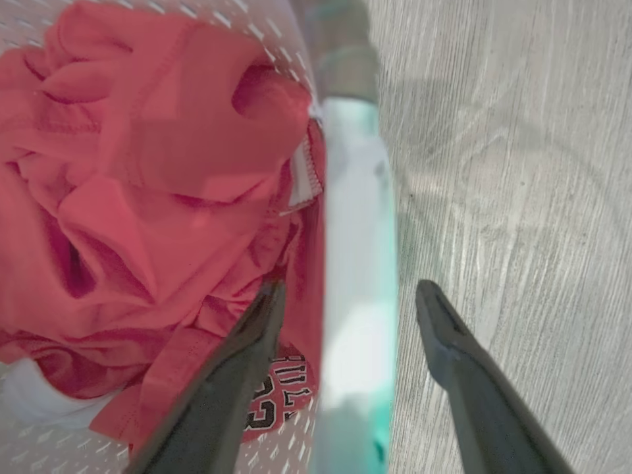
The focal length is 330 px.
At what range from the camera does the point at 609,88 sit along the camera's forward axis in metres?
0.166

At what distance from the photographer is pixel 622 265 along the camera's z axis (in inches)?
7.20

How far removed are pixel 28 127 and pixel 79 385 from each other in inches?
5.40

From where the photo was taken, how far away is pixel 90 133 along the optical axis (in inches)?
5.61

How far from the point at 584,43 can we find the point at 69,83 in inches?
10.15

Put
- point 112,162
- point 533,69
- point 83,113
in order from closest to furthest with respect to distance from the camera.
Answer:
1. point 112,162
2. point 83,113
3. point 533,69

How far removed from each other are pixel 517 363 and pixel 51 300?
0.274 meters

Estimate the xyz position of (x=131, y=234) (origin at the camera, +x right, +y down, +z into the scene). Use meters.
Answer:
(-0.081, -0.001, 0.149)

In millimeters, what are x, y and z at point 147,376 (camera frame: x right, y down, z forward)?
(-87, 72, 174)

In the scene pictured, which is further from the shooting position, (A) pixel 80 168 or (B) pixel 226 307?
(B) pixel 226 307

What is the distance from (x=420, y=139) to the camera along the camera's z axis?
0.627 feet

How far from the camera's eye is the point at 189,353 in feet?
0.566

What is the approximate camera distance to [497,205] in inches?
7.48

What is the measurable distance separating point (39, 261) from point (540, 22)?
290 mm

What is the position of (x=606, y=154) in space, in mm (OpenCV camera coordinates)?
(171, -49, 172)

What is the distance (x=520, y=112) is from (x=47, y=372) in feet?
1.004

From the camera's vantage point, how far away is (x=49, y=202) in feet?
0.510

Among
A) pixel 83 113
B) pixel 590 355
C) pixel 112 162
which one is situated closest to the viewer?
pixel 112 162

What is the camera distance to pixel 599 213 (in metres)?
0.179

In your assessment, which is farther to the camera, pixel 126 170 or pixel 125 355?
pixel 125 355

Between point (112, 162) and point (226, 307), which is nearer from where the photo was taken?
point (112, 162)

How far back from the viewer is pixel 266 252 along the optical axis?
167 millimetres
